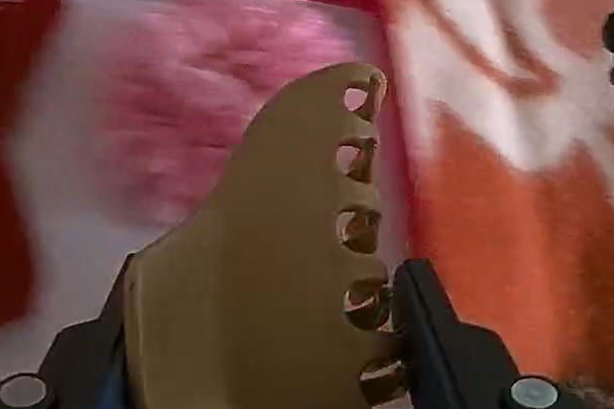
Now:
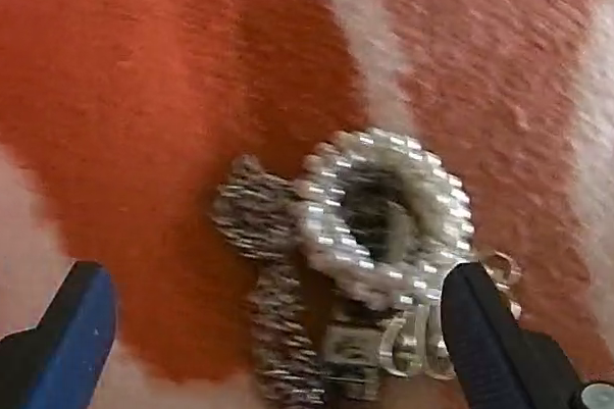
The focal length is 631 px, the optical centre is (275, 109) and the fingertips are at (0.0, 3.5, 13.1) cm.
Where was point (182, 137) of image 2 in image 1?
[548, 355]
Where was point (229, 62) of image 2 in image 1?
[574, 290]
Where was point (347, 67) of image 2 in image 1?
out of view
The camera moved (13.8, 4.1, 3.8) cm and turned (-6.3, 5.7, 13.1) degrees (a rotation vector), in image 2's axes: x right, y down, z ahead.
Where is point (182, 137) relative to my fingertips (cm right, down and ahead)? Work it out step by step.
Same point in image 1: (548, 355)
Lens distortion: too large to triangulate
Depth by eye ≈ 21.3 cm
Right of the camera = (x - centre x) · depth / focal length = (182 - 275) · 21.3 / 631 = -3.1 cm
Down from the camera = (y - centre y) · depth / focal length = (137 - 109) · 21.3 / 631 = 0.9 cm
From the fingertips = (right, down, depth) - fingertips = (-3.1, 0.9, 21.3) - (0.0, 3.5, 13.1) = (-3.1, -2.6, 8.2) cm
Between the fingers? no
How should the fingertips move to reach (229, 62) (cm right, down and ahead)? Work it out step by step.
Same point in image 1: (574, 290)
Lens distortion: too large to triangulate
Depth by eye ≈ 23.7 cm
Right of the camera = (x - centre x) · depth / focal length = (229 - 275) · 23.7 / 631 = -1.7 cm
Down from the camera = (y - centre y) · depth / focal length = (62 - 109) · 23.7 / 631 = -1.8 cm
From the fingertips = (right, down, depth) - fingertips = (-1.7, -1.8, 23.7) - (0.0, 3.5, 13.1) = (-1.7, -5.3, 10.6) cm
Between the fingers? no
